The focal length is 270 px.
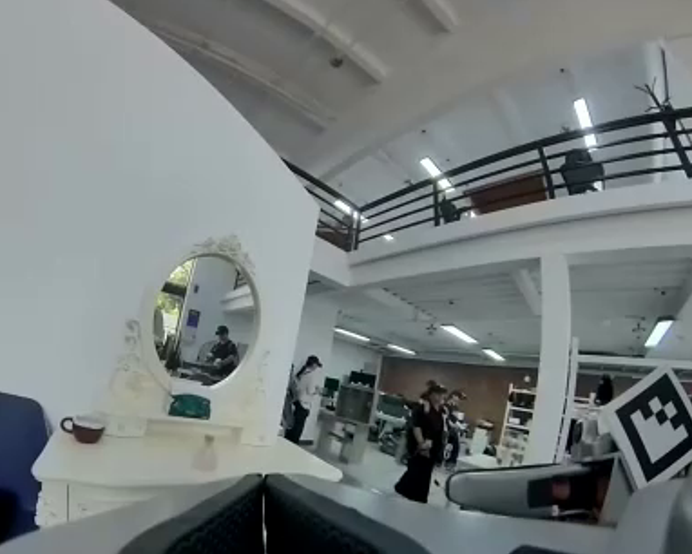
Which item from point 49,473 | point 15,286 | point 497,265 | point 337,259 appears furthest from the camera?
point 337,259

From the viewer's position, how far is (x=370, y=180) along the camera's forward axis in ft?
18.098

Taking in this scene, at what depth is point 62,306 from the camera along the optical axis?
1.930 feet

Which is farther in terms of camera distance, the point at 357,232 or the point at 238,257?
the point at 357,232

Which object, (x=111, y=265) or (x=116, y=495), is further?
(x=111, y=265)

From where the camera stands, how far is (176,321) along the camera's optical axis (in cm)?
88.8

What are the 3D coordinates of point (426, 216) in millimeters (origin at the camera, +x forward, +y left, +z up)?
(3662, -1023, 772)

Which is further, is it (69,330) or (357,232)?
(357,232)

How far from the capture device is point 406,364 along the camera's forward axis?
207.45 inches

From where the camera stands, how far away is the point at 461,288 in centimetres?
376.9

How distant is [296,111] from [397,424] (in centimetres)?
596.5

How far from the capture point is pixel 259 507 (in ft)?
0.242

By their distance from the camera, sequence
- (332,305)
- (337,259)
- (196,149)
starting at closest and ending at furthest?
(196,149)
(337,259)
(332,305)

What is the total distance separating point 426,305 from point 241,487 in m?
4.637

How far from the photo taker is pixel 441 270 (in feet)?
10.040

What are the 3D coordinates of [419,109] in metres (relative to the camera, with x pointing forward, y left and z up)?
(3.856, -1.108, 2.339)

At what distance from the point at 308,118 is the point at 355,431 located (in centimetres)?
540.3

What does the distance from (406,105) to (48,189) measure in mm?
4463

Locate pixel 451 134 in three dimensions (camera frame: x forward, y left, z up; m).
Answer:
(5.011, -1.969, 2.557)

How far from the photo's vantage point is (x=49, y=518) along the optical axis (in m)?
0.211

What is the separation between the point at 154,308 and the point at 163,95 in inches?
38.43

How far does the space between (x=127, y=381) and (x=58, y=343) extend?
0.922ft

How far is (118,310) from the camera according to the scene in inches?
28.50
